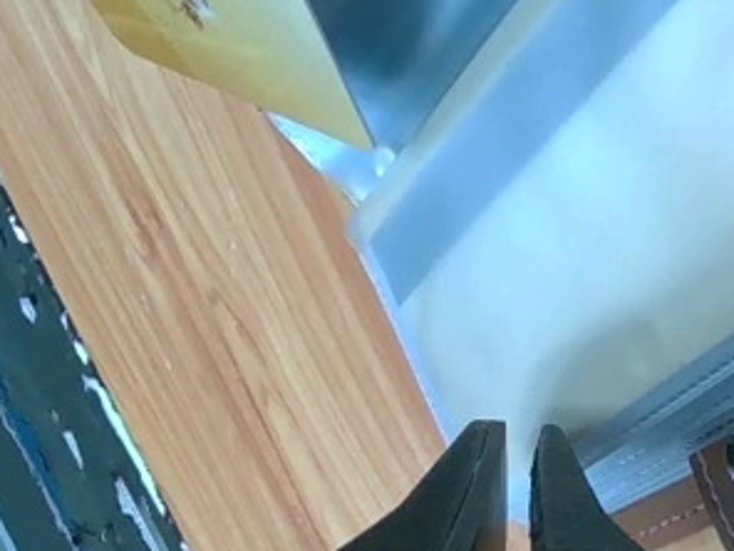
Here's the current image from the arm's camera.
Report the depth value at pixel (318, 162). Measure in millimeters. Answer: ~189 mm
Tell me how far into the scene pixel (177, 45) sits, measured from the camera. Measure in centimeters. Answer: ~17.2 cm
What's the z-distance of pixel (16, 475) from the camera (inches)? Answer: ~14.8 in
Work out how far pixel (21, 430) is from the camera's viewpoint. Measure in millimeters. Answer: ~361 mm
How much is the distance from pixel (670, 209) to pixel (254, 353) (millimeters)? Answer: ~136 mm
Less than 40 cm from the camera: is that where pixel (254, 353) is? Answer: Yes
